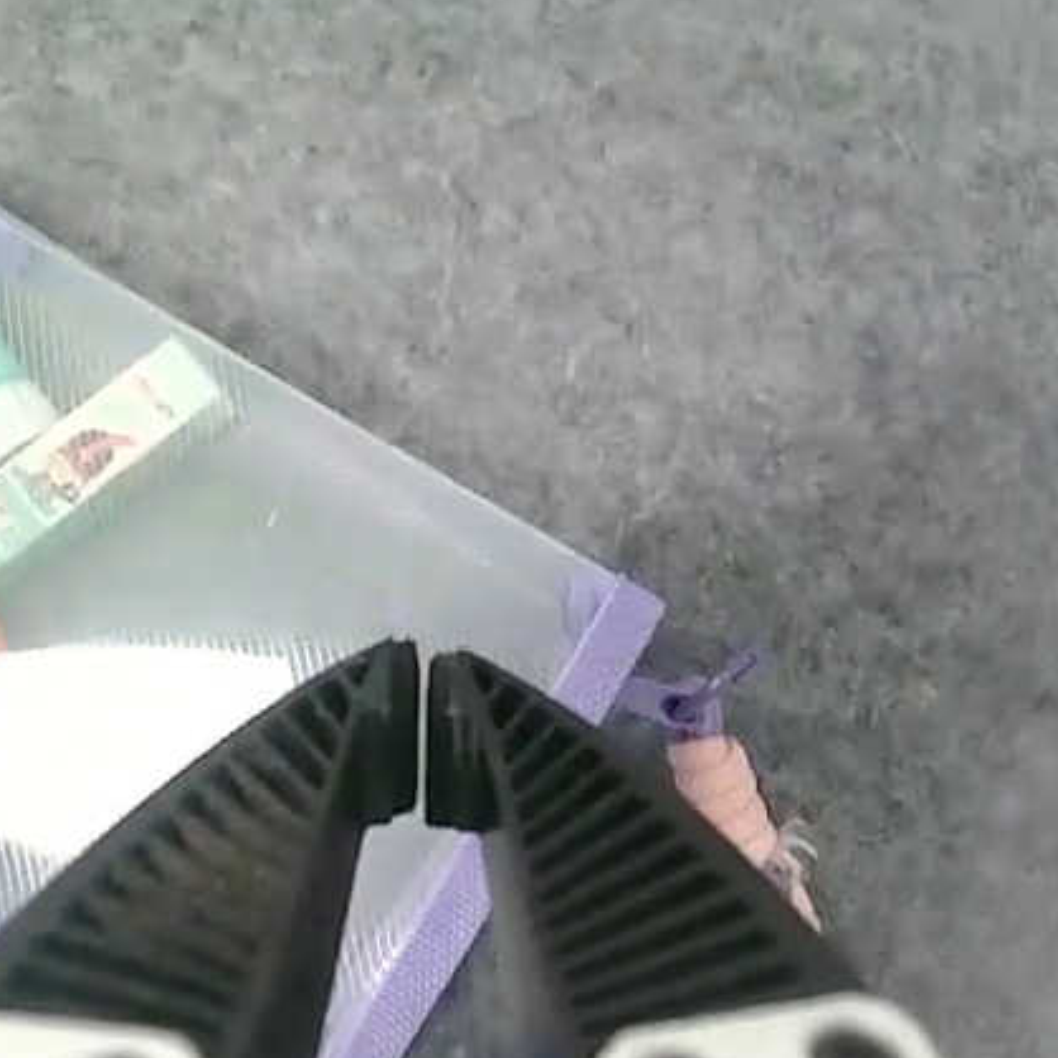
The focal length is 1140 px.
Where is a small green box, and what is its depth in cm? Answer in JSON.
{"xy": [165, 391], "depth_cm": 24.5}
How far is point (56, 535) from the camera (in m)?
0.235
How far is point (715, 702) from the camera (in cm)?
23.7
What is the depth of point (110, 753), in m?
0.224
